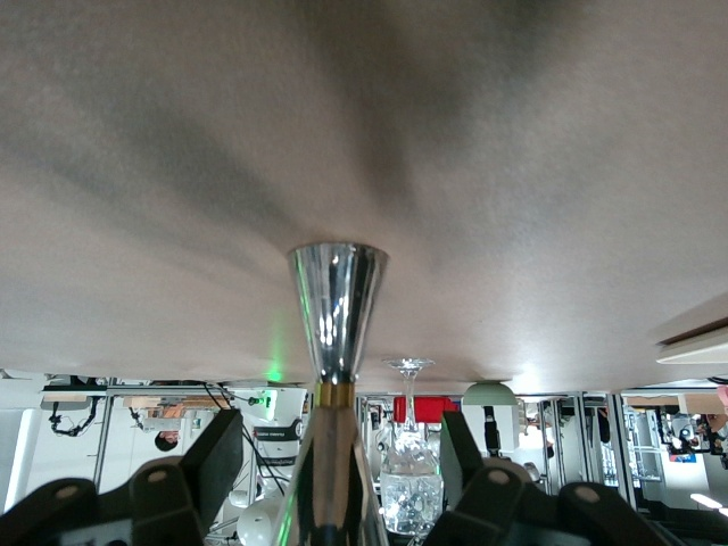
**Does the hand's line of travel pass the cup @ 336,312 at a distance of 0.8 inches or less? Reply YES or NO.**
NO.

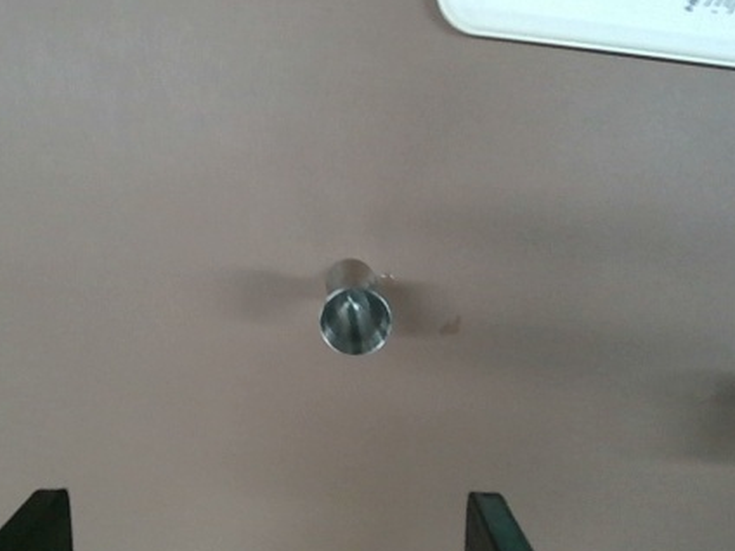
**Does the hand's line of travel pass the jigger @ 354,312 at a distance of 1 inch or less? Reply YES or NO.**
NO.

